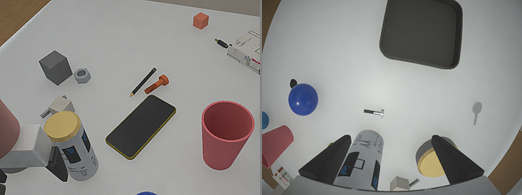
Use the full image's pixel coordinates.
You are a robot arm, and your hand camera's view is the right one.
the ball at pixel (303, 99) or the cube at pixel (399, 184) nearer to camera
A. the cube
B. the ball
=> B.
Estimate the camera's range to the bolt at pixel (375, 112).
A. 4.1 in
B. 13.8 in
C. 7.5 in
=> C.
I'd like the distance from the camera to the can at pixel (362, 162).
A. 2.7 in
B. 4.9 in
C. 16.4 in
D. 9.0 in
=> B.
